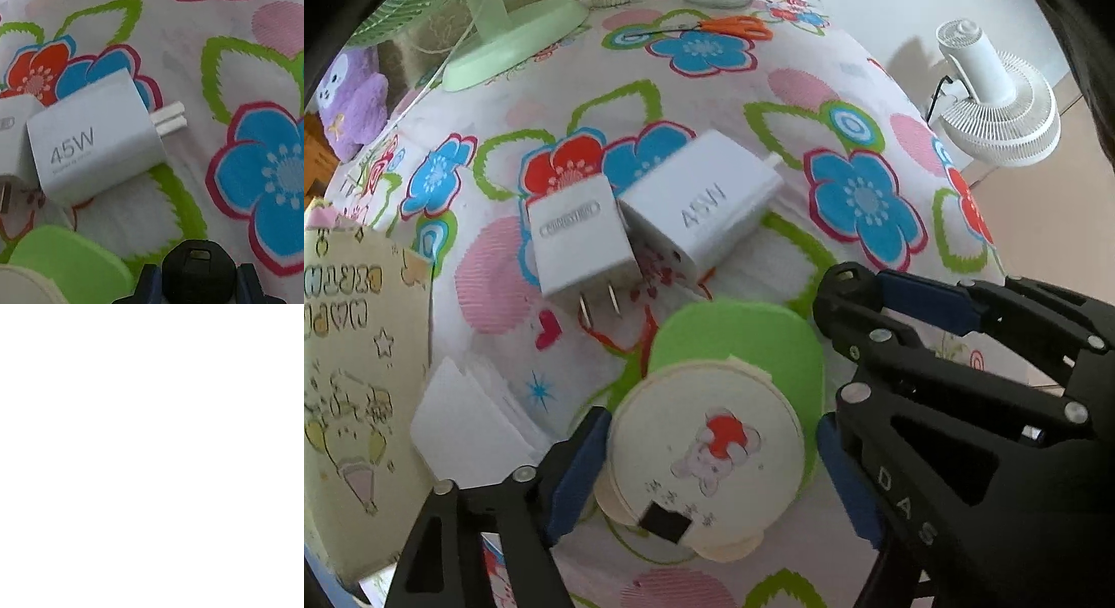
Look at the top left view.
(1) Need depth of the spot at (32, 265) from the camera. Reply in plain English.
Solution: The photo places the spot at (32, 265) at a depth of 13.2 centimeters.
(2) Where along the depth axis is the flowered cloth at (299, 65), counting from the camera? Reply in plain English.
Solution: The flowered cloth at (299, 65) is at a depth of 15.4 centimeters.
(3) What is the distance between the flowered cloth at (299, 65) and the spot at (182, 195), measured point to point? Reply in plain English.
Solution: The 3D distance between the flowered cloth at (299, 65) and the spot at (182, 195) comes to 10.0 centimeters.
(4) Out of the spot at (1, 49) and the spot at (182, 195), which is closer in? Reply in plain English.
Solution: Between the spot at (1, 49) and the spot at (182, 195), the one that comes first in depth is the spot at (182, 195).
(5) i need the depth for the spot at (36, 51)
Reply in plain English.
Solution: From where the picture was taken, the spot at (36, 51) is about 19.9 centimeters away.
